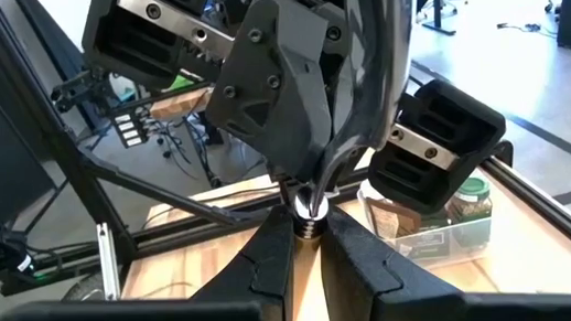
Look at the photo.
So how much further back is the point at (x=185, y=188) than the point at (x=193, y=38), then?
2.254 m.
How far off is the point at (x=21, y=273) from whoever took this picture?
0.715 m.
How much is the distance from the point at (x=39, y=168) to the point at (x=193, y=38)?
3.576 m.
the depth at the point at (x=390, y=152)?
0.184 m.
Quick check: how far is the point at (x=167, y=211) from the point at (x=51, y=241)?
2.147 m.
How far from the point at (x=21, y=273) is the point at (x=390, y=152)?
0.832 m.
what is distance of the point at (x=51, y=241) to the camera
2.446 m.
